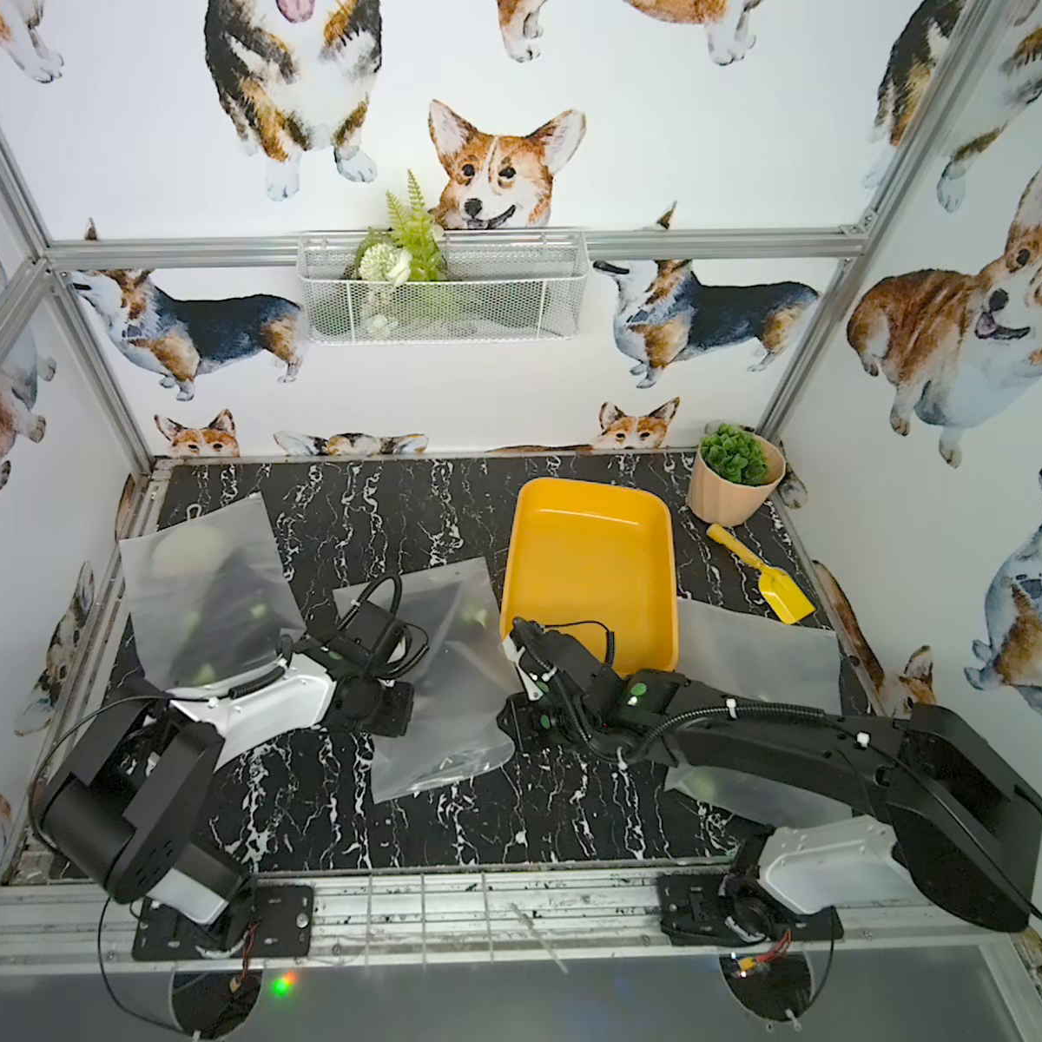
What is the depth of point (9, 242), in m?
0.898
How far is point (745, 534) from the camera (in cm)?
111.9
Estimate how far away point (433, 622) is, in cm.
97.6
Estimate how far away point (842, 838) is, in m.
0.565
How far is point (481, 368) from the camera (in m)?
1.131
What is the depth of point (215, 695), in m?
0.525
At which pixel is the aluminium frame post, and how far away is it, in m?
(35, 287), 0.920 m
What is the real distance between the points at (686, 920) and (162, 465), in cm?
112.1
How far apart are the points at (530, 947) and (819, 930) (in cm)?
32.9
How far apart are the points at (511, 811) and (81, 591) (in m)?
0.748
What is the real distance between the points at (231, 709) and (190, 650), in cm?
48.0
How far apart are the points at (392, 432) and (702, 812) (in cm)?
79.8
